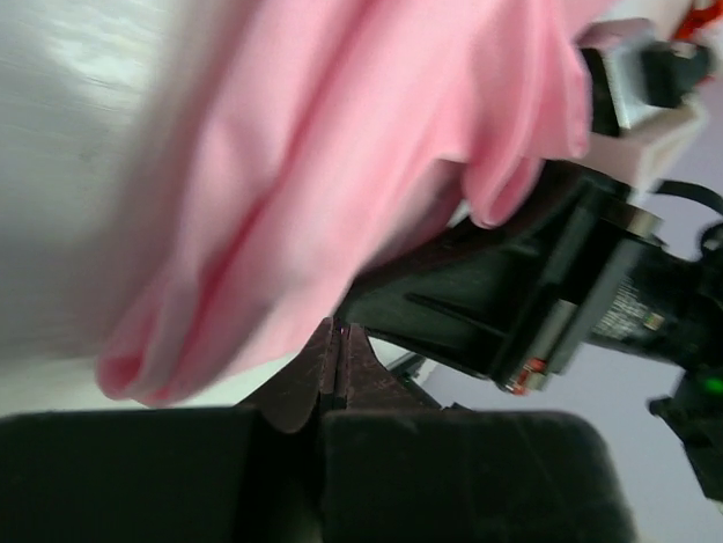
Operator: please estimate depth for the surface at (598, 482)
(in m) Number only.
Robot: 0.031
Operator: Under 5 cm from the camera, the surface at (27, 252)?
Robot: no
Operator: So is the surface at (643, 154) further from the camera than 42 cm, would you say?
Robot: no
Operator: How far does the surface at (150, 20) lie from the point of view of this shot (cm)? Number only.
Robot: 7.5
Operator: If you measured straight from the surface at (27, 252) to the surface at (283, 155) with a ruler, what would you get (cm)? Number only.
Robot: 5.6
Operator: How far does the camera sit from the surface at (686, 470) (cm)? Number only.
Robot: 64.2
